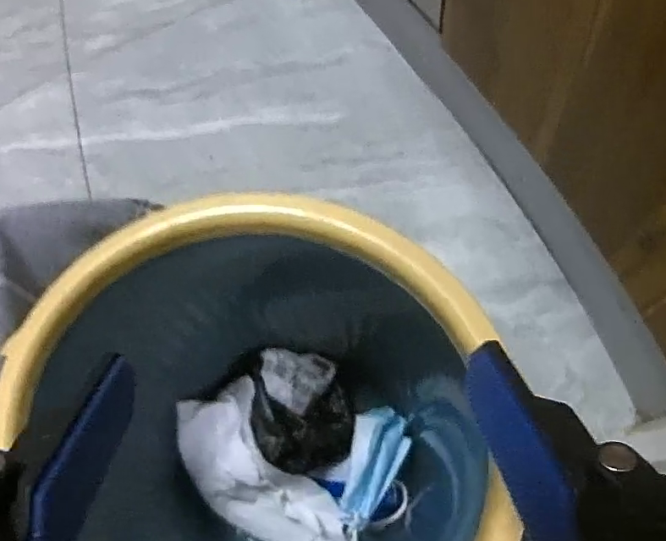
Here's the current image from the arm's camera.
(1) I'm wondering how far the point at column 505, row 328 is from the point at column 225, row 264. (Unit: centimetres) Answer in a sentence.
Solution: It's about 32 cm.
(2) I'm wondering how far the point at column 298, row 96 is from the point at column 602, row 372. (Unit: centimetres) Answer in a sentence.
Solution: It's about 49 cm.
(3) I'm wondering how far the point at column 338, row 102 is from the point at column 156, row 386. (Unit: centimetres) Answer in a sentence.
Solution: It's about 42 cm.
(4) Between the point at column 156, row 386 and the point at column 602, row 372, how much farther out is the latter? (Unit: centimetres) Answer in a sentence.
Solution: The point at column 602, row 372 is farther by 11 cm.
